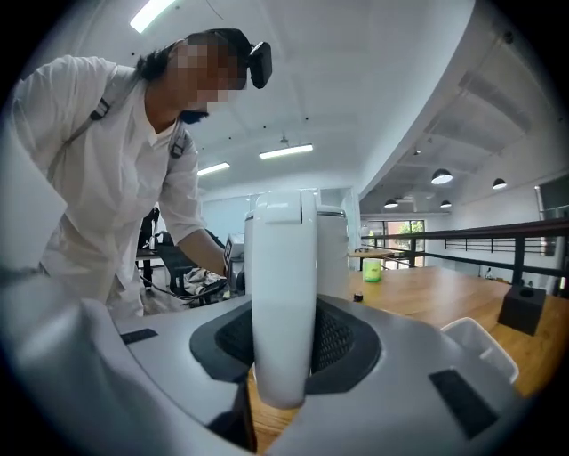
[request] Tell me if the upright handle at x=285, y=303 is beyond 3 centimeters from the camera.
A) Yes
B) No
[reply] A
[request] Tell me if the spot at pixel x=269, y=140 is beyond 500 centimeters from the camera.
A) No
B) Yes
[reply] A
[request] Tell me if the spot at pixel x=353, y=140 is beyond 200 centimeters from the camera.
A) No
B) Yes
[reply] B
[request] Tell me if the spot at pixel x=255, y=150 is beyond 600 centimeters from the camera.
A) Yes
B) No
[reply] B
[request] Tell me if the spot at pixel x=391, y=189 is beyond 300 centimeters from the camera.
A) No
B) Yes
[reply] B
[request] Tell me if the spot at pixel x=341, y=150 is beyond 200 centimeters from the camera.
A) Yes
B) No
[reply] A
